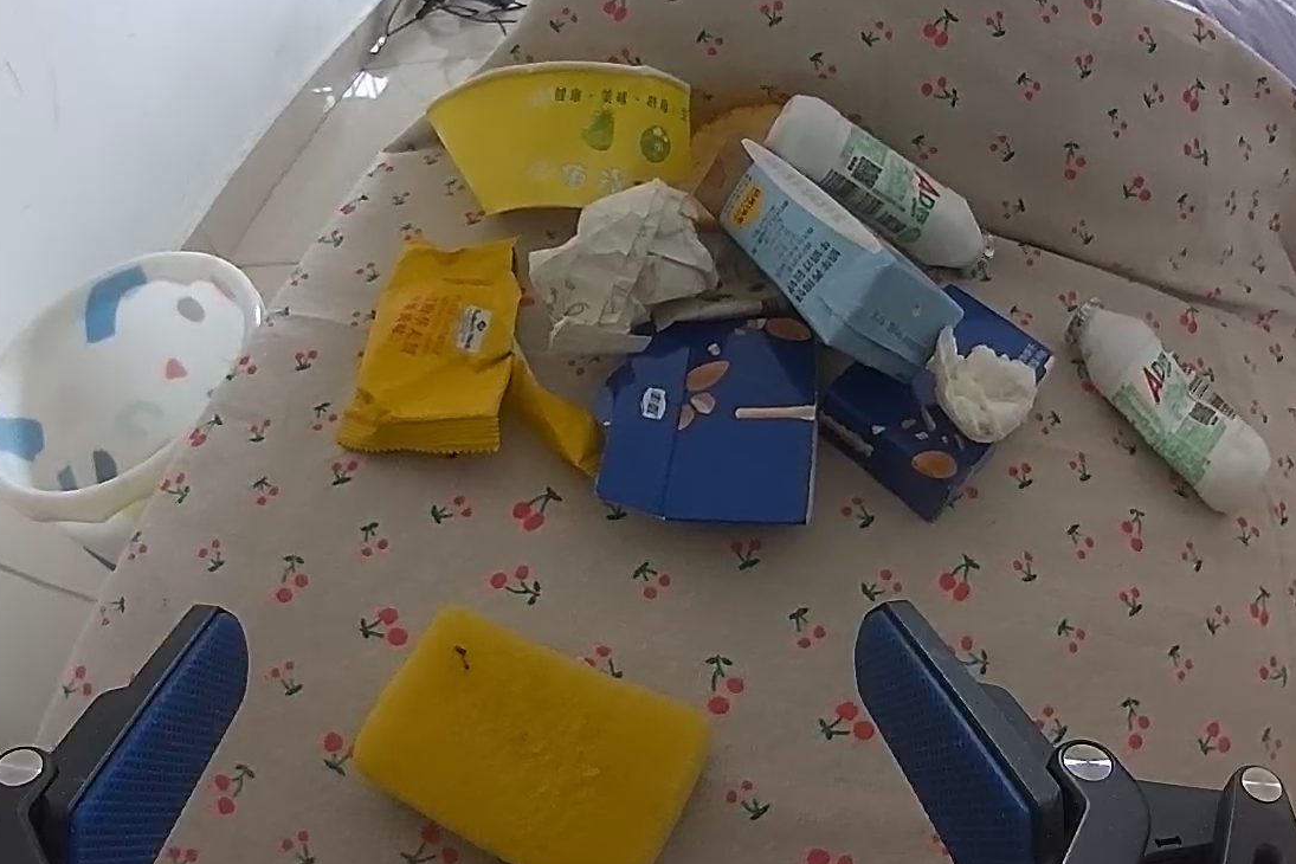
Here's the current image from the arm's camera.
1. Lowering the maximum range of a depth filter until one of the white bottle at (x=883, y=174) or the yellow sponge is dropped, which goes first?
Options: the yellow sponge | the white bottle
the white bottle
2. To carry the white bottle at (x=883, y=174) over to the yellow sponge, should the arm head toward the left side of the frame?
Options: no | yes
yes
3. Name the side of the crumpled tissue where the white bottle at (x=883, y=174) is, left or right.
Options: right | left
right
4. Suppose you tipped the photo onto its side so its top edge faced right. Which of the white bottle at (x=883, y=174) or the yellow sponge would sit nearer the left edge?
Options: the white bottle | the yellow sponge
the yellow sponge
